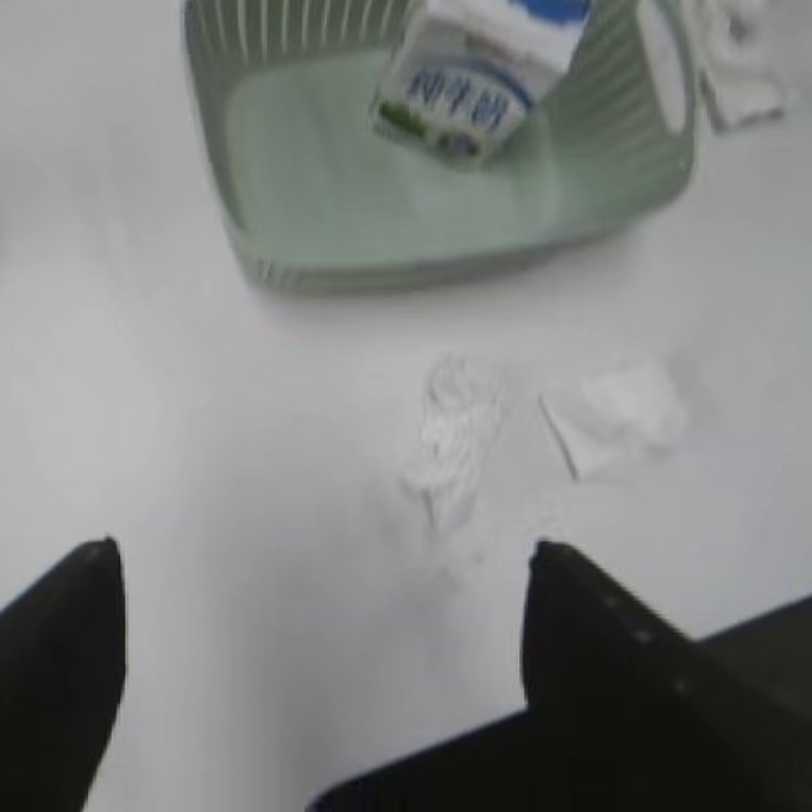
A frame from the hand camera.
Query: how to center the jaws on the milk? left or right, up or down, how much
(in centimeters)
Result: 6.7 cm to the right, then 7.0 cm up
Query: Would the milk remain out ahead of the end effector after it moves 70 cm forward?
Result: no
